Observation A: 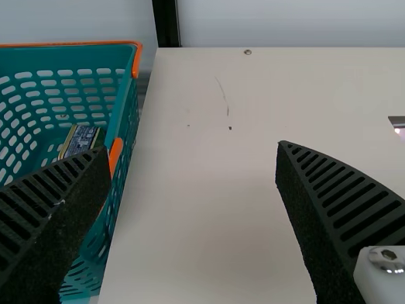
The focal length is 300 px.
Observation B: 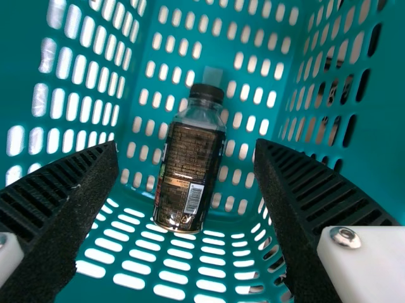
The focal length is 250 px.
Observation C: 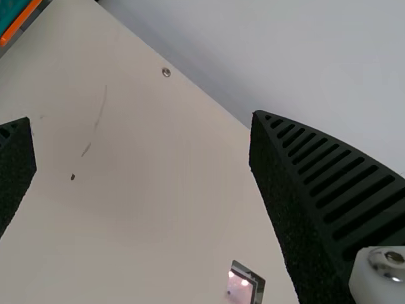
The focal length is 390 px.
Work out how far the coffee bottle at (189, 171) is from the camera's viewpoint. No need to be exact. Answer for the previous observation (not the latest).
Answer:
Somewhere near 10 inches.
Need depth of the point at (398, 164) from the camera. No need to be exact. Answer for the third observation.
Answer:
26 inches.
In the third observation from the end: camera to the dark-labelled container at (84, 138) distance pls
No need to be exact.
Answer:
21 inches or so.
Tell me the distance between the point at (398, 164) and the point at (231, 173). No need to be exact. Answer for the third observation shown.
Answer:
About 12 inches apart.
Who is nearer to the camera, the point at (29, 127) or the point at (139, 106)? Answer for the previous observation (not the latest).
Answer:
The point at (29, 127), I think.
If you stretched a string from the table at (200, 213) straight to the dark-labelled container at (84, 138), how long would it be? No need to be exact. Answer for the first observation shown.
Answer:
The distance is about 12 inches.
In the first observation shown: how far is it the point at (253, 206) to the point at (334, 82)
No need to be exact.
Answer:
About 11 inches apart.
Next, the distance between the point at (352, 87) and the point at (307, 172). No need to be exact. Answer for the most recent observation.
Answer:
I get 20 inches.
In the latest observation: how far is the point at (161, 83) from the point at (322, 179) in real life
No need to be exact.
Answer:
~18 inches
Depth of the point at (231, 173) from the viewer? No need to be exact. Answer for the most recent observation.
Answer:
The depth is 22 inches.
